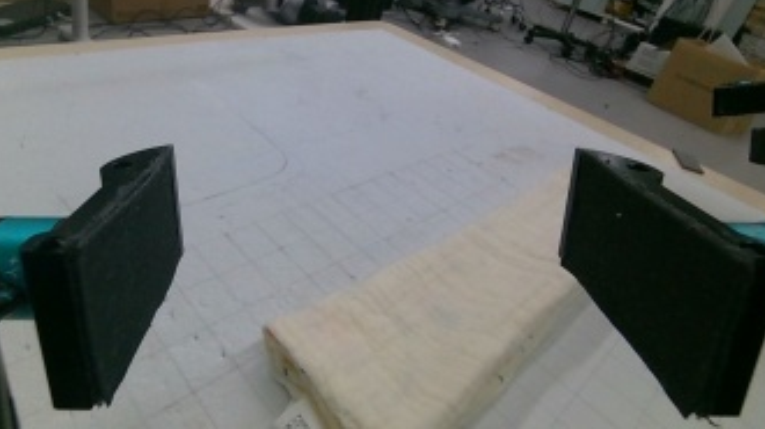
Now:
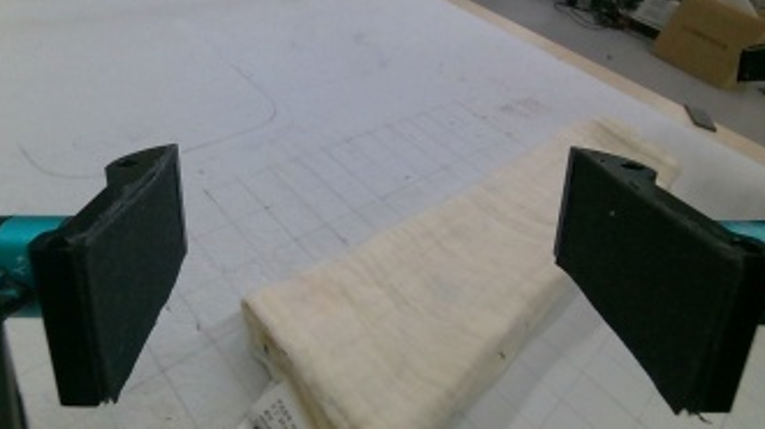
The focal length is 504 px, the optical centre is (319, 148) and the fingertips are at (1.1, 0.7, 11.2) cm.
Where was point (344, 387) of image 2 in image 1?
[356, 400]
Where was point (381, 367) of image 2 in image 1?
[389, 384]
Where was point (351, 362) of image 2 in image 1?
[362, 379]
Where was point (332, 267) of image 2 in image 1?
[343, 298]
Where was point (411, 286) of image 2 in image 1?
[414, 314]
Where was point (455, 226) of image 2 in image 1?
[454, 261]
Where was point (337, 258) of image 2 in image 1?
[347, 290]
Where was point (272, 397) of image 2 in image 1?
[292, 413]
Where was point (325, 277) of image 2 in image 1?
[337, 306]
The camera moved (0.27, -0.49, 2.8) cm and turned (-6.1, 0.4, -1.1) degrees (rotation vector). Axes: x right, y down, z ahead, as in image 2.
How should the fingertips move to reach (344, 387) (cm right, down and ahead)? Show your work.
In image 1: (356, 400)
Lens distortion: small
With the camera's turn undone = (356, 400) rotated by (6.1, -0.4, 1.1) degrees = (347, 337)
Parallax in y = 337 - 387 = -50 px
Pixels from centre = 337 - 148 = 189 px
Depth = (focal length · move down - pixels from centre · move ahead) / parallax = (504 · (-0.49) - 189 · 2.8) / (-50) = (-246.96 - 529.2) / (-50) = -776.16 / (-50) = 15.5 cm
Right of the camera = (x - centre x) · depth / focal length = (344 - 319) · 15.5 / 504 = 0.8 cm
Down from the camera = (y - centre y) · depth / focal length = (387 - 148) · 15.5 / 504 = 7.4 cm
From the fingertips = (right, down, depth) - fingertips = (0.8, 7.4, 15.5) - (1.1, 0.7, 11.2) = (-0.3, 6.7, 4.3) cm
Between the fingers? no
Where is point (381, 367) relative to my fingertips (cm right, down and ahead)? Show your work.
In image 1: (389, 384)
Lens distortion: small
With the camera's turn undone = (389, 384) rotated by (6.1, -0.4, 1.1) degrees = (379, 322)
Parallax in y = 322 - 367 = -45 px
Pixels from centre = 322 - 148 = 174 px
Depth = (focal length · move down - pixels from centre · move ahead) / parallax = (504 · (-0.49) - 174 · 2.8) / (-45) = (-246.96 - 487.2) / (-45) = -734.16 / (-45) = 16.3 cm
Right of the camera = (x - centre x) · depth / focal length = (381 - 319) · 16.3 / 504 = 2.0 cm
Down from the camera = (y - centre y) · depth / focal length = (367 - 148) · 16.3 / 504 = 7.1 cm
From the fingertips = (right, down, depth) - fingertips = (2.0, 7.1, 16.3) - (1.1, 0.7, 11.2) = (0.9, 6.4, 5.1) cm
Between the fingers? no
